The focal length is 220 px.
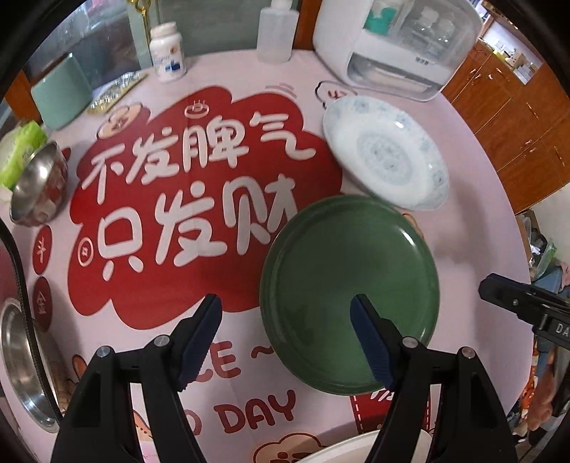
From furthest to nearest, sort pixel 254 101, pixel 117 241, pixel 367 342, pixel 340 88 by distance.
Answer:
pixel 340 88 > pixel 254 101 > pixel 117 241 > pixel 367 342

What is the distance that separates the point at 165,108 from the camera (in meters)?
0.225

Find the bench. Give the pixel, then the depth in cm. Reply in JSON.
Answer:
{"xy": [463, 249], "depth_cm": 22.5}

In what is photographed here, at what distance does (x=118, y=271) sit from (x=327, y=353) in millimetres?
202

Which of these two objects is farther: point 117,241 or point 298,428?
point 117,241

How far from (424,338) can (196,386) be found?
0.698 feet

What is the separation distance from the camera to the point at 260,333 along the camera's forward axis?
167mm

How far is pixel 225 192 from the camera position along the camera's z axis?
199 mm

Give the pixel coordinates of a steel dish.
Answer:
(25, 363)

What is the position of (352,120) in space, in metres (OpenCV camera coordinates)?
(0.089, -0.155, 0.240)

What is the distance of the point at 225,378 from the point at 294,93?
1.137ft

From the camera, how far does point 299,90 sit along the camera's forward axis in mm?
265

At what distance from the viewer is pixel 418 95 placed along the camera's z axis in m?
0.303

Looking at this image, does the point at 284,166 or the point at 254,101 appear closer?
the point at 284,166

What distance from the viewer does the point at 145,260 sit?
6.65 inches

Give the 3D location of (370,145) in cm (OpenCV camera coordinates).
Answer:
(10.8, -11.8, 23.7)

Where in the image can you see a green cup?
(60, 92)

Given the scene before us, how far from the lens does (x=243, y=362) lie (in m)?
0.157

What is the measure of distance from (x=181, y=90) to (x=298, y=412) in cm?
41.3

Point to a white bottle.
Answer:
(167, 53)

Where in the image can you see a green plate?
[351,295]

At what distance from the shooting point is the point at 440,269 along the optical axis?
210 millimetres

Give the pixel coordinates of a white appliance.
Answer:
(399, 46)
